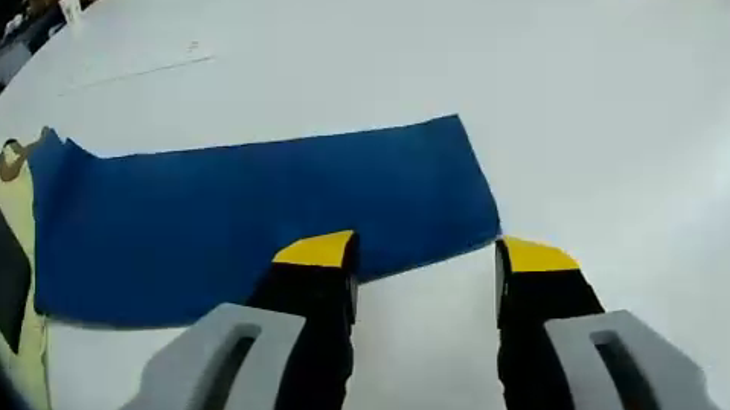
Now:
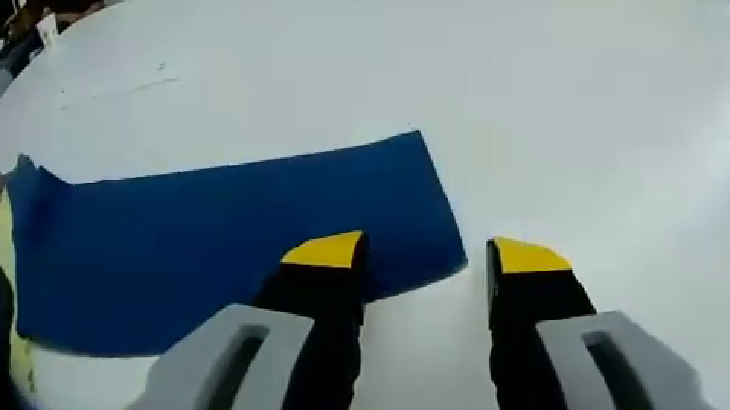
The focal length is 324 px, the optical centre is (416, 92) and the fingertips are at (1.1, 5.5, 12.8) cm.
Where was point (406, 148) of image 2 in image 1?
[444, 130]
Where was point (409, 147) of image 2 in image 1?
[447, 129]
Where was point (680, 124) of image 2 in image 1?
[695, 129]
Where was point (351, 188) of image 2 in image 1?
[383, 166]
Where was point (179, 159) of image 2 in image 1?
[210, 134]
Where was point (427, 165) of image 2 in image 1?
[465, 146]
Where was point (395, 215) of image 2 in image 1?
[423, 194]
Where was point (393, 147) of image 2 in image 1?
[432, 128]
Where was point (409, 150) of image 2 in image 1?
[447, 132]
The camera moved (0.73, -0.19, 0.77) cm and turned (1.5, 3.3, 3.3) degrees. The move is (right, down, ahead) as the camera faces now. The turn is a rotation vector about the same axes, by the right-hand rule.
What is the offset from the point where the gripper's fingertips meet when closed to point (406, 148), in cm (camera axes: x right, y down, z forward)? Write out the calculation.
Match in image 1: (444, 130)
Lens distortion: too large to triangulate
Estimated depth ≈ 18.1 cm
Right of the camera = (x - centre x) · depth / focal length = (406 - 416) · 18.1 / 324 = -0.6 cm
Down from the camera = (y - centre y) · depth / focal length = (148 - 92) · 18.1 / 324 = 3.1 cm
Offset = (right, down, depth) - fingertips = (-0.6, 3.1, 18.1) - (1.1, 5.5, 12.8) = (-1.7, -2.4, 5.3) cm
If I closed now, would that point be between the fingertips? no
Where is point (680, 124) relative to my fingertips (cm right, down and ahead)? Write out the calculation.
Match in image 1: (695, 129)
Lens distortion: too large to triangulate
Estimated depth ≈ 19.8 cm
Right of the camera ≈ 21.5 cm
Down from the camera ≈ 2.6 cm
Offset = (right, down, depth) - fingertips = (21.5, 2.6, 19.8) - (1.1, 5.5, 12.8) = (20.4, -2.9, 7.0) cm
If I closed now, would that point be between the fingertips? no
